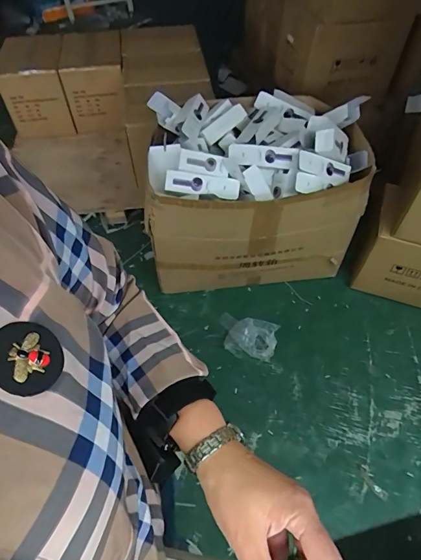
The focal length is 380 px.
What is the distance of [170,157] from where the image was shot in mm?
1299

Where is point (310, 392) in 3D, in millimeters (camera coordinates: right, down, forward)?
(383, 433, 1453)

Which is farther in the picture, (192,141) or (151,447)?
(192,141)

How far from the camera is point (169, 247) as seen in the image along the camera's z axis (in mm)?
1443

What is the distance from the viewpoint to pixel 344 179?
1.301 m

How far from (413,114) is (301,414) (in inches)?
56.49

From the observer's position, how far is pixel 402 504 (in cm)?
123.7

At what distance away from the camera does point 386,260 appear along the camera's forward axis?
1.514 m

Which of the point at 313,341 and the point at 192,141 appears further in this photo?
the point at 313,341

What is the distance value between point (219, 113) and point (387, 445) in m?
1.365

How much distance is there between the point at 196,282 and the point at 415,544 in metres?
1.167

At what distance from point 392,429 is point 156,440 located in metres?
1.301

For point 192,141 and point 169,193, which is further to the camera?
point 192,141

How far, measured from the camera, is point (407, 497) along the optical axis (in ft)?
4.108

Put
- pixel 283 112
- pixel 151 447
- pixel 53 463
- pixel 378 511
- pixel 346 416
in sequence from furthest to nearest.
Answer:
pixel 283 112, pixel 346 416, pixel 378 511, pixel 151 447, pixel 53 463

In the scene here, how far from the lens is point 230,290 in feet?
5.612

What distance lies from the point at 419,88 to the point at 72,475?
213.1 cm

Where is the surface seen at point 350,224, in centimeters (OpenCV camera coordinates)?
(52.4, -20.8, 142.6)

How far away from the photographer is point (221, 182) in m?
1.267

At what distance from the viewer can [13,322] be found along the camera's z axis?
0.179 meters

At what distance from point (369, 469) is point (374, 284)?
0.746 meters

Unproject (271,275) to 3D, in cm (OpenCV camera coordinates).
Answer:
(26.1, -2.1, 163.6)

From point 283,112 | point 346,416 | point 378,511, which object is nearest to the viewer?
point 378,511
